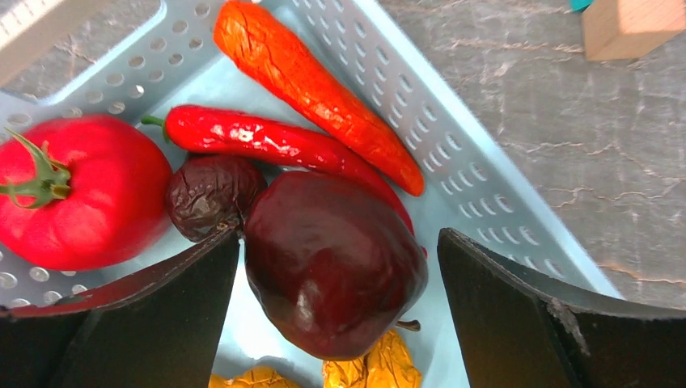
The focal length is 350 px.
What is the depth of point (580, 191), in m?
0.195
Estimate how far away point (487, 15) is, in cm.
20.8
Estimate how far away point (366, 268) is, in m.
0.127
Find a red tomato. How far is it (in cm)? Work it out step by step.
Location: (91, 229)
Opposite edges: (86, 116), (86, 269)
Apparent size = 269 - 116 = 153 px
Actual size ~ 7.3 cm
Depth = focal length * actual size / apparent size = 350 * 7.3 / 153 = 16.7 cm
